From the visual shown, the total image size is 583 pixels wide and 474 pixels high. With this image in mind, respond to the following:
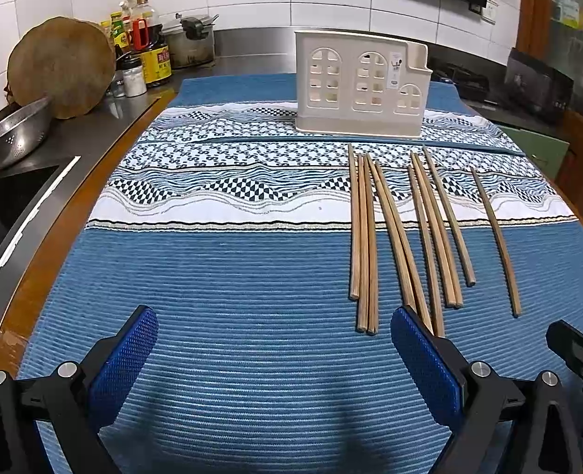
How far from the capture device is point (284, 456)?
0.130m

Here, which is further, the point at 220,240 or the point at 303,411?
the point at 220,240

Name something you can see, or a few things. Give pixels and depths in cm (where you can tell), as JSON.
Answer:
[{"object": "round wooden block", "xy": [62, 65], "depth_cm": 45.6}, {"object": "blue patterned cloth", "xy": [253, 280], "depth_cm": 22.1}, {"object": "pot", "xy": [190, 42], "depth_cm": 75.0}, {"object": "steel colander", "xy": [10, 135]}, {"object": "cream utensil holder", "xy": [360, 84], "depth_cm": 33.4}]

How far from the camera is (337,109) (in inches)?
14.13

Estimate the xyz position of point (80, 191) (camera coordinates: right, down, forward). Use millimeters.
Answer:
(-296, -63, 322)

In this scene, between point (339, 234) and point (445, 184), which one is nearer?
point (339, 234)

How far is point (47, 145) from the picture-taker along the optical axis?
1.515 ft

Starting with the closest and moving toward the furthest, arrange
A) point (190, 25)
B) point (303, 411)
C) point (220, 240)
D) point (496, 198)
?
point (303, 411), point (220, 240), point (496, 198), point (190, 25)

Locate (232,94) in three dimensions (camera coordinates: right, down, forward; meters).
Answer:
(-0.117, -0.290, 0.525)

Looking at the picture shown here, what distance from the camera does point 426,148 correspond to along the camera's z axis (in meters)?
0.366

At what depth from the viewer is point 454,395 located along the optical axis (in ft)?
0.199

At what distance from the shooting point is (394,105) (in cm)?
35.2

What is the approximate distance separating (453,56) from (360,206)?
1.248 meters

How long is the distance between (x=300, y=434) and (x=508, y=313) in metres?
0.195

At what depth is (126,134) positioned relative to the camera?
0.448 m

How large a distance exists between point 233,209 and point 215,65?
0.826 metres

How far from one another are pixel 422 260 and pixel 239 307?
0.522ft

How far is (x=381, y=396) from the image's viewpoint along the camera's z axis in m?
0.157
